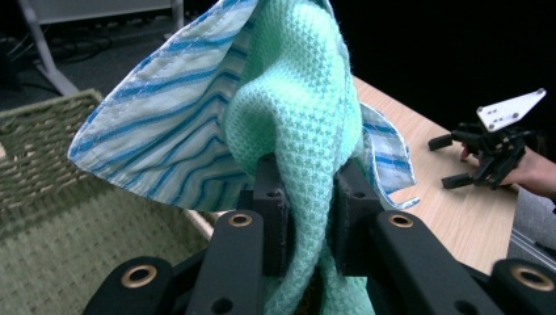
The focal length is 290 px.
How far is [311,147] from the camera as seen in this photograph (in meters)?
0.080

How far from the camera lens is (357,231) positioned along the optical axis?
3.06 inches

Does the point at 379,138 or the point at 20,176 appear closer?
the point at 379,138

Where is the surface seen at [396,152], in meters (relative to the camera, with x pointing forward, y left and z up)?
(0.140, -0.059, 0.002)

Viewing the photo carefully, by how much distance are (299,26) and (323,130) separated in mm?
33

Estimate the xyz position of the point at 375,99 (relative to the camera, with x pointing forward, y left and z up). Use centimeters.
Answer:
(63.1, -21.6, 13.0)

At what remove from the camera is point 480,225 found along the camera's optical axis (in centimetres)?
44.0

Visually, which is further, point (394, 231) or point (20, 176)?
point (20, 176)

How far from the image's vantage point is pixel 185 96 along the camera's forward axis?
0.108 m

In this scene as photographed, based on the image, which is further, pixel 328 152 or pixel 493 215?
pixel 493 215

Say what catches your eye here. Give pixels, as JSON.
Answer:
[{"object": "blue-and-white striped cloth", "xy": [171, 138]}]

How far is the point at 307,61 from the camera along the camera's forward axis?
0.278ft

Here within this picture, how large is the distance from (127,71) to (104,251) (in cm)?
161.2

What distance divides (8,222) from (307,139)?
36.4 cm

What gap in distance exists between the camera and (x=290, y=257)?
0.083 m

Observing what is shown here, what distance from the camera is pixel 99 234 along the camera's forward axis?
30.3cm

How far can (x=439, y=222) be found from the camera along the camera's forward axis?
42.6 cm

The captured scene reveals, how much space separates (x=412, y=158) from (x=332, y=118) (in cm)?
49.3
